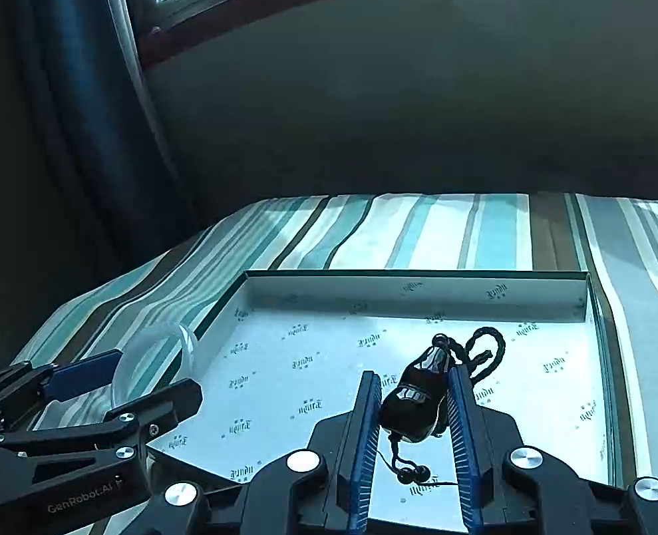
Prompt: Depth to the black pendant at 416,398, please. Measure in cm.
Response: 10.9 centimeters.

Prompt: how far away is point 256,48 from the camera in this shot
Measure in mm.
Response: 758 millimeters.

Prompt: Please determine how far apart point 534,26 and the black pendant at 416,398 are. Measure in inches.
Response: 27.0 inches.

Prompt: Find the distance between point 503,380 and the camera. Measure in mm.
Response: 259 millimeters.

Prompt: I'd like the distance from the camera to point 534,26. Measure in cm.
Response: 53.3 centimeters.

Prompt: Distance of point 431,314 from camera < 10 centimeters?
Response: No.

